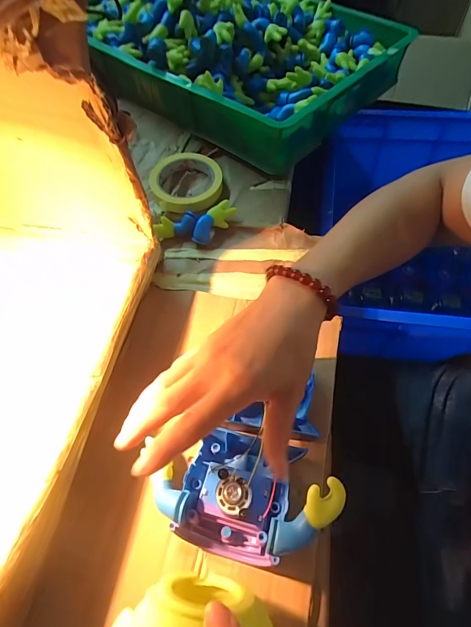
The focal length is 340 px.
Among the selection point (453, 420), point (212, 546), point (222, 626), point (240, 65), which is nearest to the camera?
point (222, 626)

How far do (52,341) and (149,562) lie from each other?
325 millimetres

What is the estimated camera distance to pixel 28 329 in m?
0.478

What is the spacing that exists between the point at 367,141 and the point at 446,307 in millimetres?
425

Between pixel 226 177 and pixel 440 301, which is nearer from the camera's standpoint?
pixel 226 177

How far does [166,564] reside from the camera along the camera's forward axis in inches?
10.64

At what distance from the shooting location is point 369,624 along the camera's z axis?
419 millimetres

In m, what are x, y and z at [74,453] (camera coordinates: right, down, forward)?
(-0.123, 0.107, 0.263)

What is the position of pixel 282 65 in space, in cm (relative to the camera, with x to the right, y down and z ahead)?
(8.6, -45.3, 62.8)

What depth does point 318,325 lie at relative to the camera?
9.12 inches

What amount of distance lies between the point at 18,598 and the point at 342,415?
0.429 m

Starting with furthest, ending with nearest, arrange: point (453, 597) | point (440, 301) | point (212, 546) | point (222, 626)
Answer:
point (440, 301) > point (453, 597) > point (212, 546) > point (222, 626)

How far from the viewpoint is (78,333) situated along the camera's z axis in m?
0.503

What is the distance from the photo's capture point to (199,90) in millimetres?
509

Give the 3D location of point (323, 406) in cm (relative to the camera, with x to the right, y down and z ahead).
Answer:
(8.3, 8.9, 32.7)

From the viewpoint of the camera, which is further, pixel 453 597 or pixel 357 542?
pixel 357 542

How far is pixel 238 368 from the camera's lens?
203 mm

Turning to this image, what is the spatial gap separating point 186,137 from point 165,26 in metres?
0.204

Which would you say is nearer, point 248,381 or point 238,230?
point 248,381

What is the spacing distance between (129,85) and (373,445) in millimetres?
737

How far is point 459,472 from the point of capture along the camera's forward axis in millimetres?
377

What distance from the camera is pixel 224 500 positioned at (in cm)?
25.7

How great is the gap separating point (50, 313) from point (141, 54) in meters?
0.490
